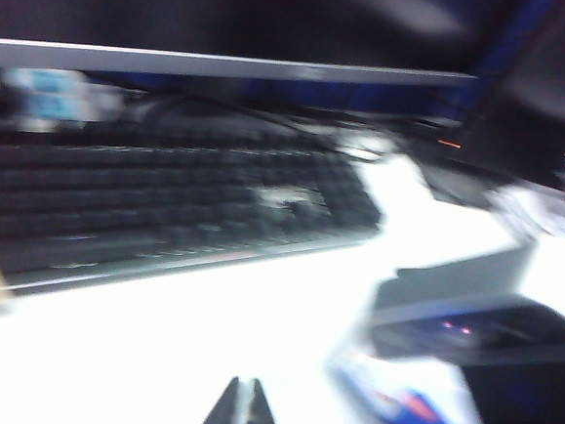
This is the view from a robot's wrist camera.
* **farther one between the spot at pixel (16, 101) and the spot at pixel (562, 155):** the spot at pixel (562, 155)
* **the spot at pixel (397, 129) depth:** 701 mm
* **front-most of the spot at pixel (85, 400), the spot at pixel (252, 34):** the spot at pixel (85, 400)
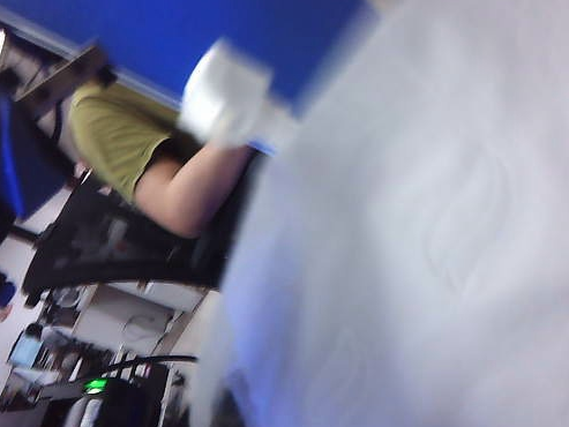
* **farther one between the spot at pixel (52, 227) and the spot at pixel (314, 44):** the spot at pixel (52, 227)
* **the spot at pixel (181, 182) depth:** 772 mm
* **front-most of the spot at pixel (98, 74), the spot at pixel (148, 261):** the spot at pixel (98, 74)
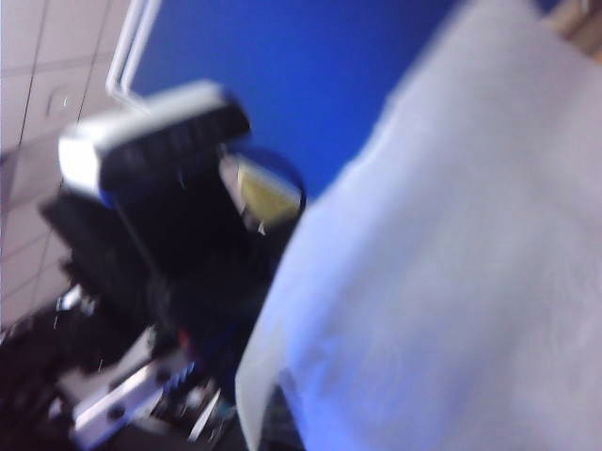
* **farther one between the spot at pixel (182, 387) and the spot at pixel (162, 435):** the spot at pixel (162, 435)
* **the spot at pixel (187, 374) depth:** 181 mm
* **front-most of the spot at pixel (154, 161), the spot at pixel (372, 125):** the spot at pixel (154, 161)
